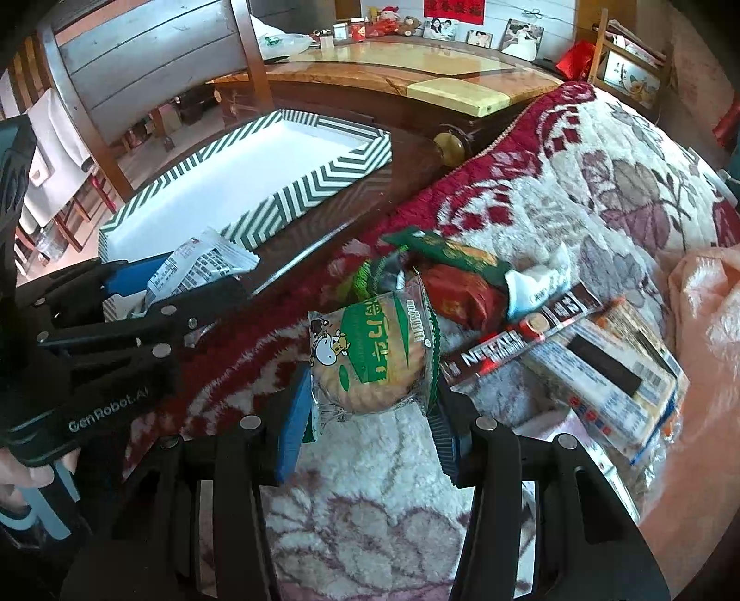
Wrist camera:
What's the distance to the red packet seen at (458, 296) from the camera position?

6.6 inches

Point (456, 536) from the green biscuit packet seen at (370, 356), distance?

5.1 inches

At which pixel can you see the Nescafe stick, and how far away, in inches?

(522, 333), 6.1 inches

